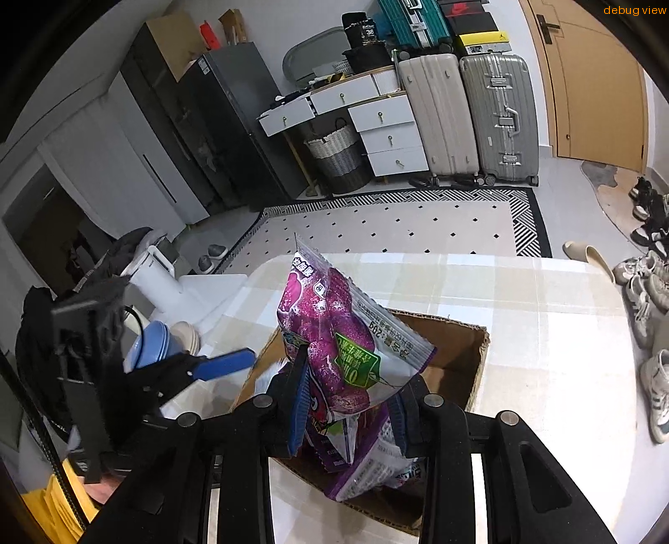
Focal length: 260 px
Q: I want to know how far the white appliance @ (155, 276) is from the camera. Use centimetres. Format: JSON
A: {"value_cm": 83.3}
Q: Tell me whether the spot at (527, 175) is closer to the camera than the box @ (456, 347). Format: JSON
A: {"value": false}
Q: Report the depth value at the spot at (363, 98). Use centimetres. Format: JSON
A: {"value_cm": 120.5}
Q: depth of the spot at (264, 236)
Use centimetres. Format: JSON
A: {"value_cm": 191.6}
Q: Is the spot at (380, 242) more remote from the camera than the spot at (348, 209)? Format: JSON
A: {"value": false}
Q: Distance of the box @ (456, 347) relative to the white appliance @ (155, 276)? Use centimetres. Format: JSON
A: {"value_cm": 107.9}
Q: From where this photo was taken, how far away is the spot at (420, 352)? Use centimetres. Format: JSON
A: {"value_cm": 8.6}
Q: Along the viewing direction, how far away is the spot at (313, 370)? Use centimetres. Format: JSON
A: {"value_cm": 10.4}
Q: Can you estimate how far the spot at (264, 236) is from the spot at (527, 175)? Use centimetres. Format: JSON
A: {"value_cm": 190.1}
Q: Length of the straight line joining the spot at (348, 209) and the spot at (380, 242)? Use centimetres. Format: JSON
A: {"value_cm": 47.4}
